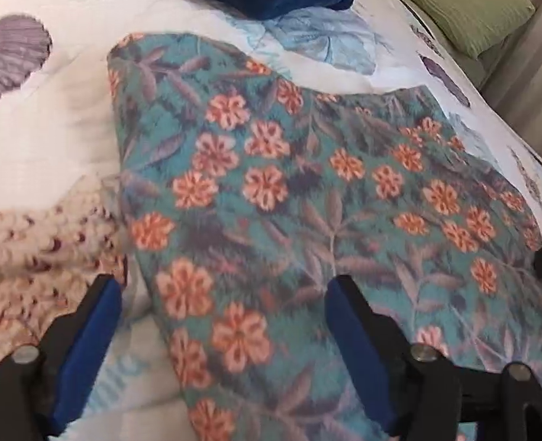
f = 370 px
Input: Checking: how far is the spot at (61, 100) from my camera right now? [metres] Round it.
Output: about 0.16 m
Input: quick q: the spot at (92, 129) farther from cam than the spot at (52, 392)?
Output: yes
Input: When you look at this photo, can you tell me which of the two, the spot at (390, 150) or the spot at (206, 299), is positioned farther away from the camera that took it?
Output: the spot at (390, 150)
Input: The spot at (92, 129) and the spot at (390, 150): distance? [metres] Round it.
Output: about 0.15 m
